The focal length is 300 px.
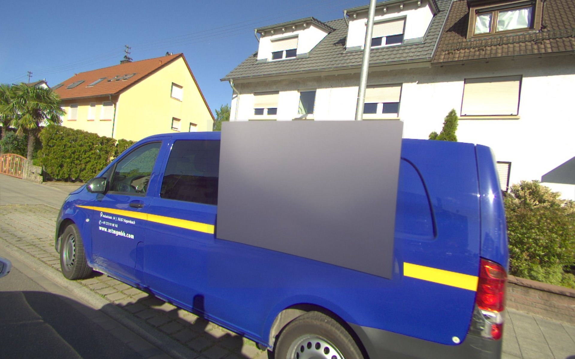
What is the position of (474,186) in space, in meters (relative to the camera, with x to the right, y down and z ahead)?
(1.00, 0.00, 1.59)

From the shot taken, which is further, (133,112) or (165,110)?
(165,110)

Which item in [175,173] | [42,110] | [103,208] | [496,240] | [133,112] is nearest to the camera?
[496,240]

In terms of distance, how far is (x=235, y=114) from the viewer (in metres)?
15.4

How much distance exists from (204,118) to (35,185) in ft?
53.8

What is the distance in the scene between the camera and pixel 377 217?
1.79 metres

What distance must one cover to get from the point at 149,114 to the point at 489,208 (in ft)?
82.4

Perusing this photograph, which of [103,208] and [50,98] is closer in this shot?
[103,208]

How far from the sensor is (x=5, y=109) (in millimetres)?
16943

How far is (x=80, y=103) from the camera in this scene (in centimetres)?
2453

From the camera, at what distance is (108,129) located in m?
21.8

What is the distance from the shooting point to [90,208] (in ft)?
11.3

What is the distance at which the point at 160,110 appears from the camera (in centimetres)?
2378

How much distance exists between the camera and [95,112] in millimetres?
23015

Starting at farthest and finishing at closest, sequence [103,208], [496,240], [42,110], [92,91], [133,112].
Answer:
[92,91] > [133,112] > [42,110] > [103,208] > [496,240]

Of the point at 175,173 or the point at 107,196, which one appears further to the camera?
the point at 107,196

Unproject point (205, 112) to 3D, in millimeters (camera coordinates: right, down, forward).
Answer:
(-7792, -6750, 27581)

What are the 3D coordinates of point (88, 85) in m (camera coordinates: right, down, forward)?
(-18.23, -8.96, 26.84)

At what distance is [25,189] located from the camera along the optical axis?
11404mm

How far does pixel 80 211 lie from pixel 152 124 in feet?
72.1

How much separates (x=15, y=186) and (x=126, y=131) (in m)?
10.6

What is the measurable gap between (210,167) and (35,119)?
21916mm

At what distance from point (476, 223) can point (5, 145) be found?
2669 centimetres
